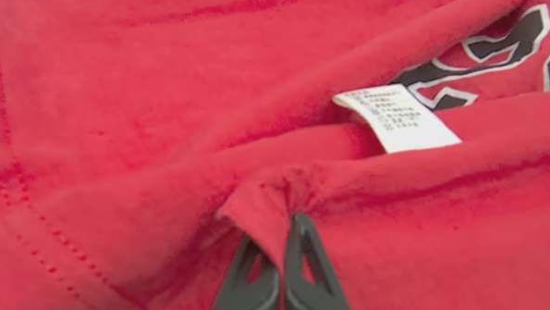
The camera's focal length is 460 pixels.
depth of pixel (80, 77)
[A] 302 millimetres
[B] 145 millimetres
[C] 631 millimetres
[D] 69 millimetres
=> [B]
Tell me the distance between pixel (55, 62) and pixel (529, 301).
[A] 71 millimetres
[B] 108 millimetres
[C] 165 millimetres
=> [C]
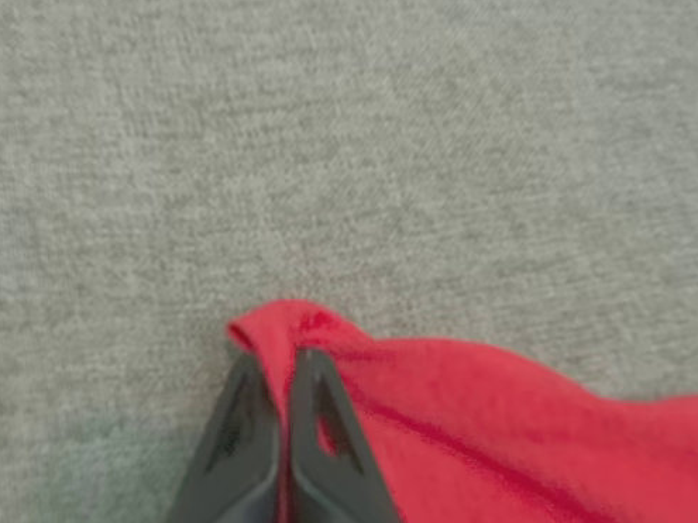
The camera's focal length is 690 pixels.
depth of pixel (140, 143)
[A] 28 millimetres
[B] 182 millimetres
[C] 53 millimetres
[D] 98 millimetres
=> [D]
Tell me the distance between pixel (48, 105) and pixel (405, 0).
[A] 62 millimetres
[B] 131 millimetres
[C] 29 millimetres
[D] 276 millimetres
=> [A]
